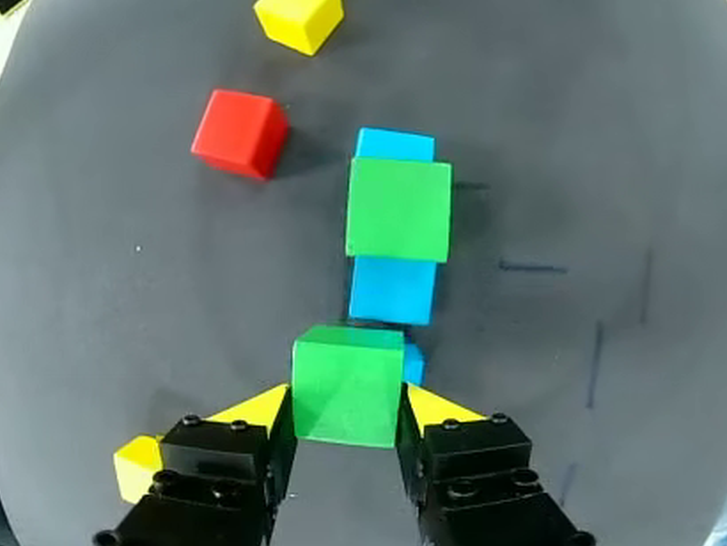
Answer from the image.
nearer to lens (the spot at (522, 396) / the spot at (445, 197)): spot at (445, 197)
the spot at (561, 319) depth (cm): 16.3
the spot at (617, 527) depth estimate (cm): 16.1
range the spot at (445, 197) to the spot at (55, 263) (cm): 22.6
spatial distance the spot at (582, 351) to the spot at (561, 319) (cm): 2.2
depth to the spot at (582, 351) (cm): 16.2
